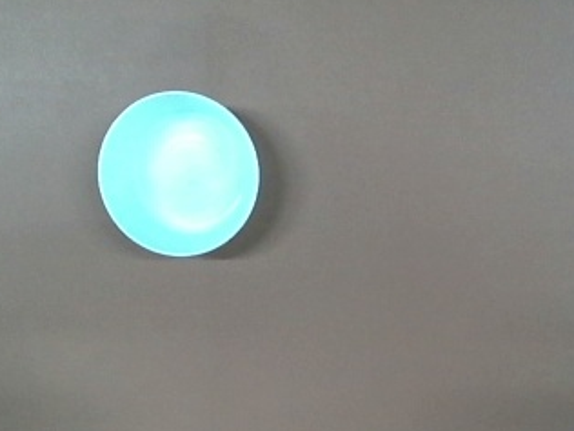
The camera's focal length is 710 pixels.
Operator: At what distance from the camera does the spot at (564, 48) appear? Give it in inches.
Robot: Roughly 20.9 in from the viewpoint.
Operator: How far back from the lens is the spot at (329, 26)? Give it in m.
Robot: 0.546 m.
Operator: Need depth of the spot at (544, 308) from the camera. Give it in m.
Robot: Estimated at 0.547 m.
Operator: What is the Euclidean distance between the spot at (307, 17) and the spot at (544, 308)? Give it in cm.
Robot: Close to 29.1 cm.
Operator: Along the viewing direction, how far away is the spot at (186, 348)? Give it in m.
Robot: Somewhere near 0.577 m.
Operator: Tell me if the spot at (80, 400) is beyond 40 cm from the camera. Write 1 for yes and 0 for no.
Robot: 1
